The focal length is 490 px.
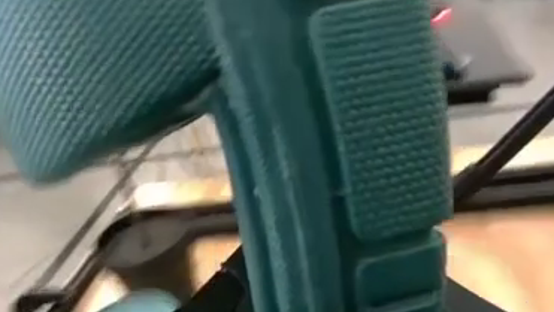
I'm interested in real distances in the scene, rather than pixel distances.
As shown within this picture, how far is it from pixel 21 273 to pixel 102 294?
1.943m

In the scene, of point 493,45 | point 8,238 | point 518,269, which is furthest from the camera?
point 8,238

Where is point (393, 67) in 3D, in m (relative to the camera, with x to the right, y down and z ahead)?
(0.015, -0.011, 0.061)

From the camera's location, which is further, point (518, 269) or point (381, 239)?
point (518, 269)

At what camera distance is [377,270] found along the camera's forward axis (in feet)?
0.205

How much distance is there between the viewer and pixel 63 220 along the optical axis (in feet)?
8.754

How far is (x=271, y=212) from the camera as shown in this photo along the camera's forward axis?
0.062 m

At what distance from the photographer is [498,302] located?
0.497 meters

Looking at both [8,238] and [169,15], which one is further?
[8,238]

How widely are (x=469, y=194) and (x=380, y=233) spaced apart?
608mm

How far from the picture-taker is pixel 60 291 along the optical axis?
631mm

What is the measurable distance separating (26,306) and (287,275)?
2.186 feet

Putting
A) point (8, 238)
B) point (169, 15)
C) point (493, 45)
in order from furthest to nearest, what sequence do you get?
point (8, 238) → point (493, 45) → point (169, 15)

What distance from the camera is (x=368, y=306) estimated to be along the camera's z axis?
6.3 centimetres

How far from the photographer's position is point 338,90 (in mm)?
60

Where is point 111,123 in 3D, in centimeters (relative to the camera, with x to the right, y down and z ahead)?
(-2.2, -0.4, 6.3)

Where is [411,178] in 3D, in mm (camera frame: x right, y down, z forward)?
(17, 3, 63)

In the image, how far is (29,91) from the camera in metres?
0.065

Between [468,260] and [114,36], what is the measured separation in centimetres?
56.7

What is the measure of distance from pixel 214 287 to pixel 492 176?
60.6cm

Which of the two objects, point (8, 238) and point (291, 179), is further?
point (8, 238)

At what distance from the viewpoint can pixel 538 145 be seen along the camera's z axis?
73.0 cm

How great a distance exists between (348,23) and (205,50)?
18 millimetres
